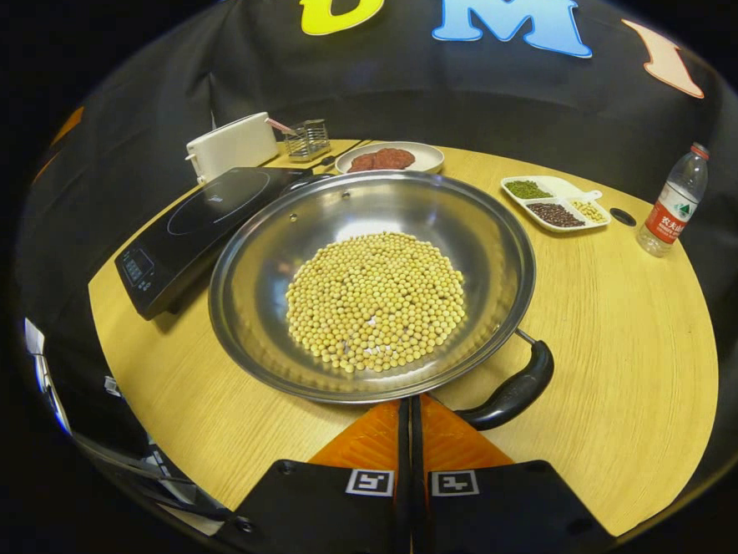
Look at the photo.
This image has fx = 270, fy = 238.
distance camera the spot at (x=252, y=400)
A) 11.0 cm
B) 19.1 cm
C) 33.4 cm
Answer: B)
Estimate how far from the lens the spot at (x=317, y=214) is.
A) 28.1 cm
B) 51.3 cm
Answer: A)
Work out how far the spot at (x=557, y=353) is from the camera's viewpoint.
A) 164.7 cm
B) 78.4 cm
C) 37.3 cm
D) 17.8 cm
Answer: D)
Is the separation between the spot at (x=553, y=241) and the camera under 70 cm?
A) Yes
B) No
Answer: A)
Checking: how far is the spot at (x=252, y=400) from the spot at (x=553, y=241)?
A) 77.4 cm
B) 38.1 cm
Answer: B)
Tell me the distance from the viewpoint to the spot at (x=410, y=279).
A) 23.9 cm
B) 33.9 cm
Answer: A)
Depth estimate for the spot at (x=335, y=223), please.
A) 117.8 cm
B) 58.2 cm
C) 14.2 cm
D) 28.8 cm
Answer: D)
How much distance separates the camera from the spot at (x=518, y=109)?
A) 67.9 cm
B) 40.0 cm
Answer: B)
